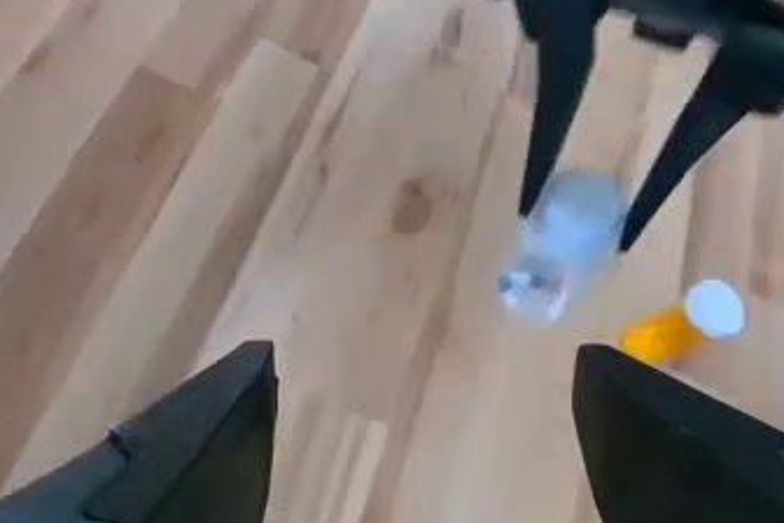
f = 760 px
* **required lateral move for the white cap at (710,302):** right
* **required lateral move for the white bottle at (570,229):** right
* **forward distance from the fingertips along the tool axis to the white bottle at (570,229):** 7.3 inches
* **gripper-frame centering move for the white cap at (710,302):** right 5.6 inches; down 3.3 inches
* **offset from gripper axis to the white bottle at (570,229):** right 2.7 inches; down 1.5 inches
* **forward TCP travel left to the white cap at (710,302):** 8.5 inches
